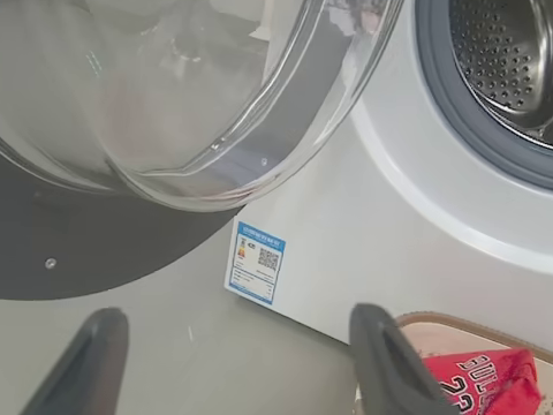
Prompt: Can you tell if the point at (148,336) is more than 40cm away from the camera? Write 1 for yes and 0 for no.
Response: 1

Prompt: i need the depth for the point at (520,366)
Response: approximately 52.5cm

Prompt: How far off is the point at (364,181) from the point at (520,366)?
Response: approximately 23.8cm

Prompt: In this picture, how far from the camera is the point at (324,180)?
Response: approximately 65.2cm

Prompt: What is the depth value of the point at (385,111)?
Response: approximately 60.0cm

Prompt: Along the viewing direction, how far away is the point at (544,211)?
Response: approximately 58.1cm

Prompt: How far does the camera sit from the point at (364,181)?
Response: approximately 62.9cm

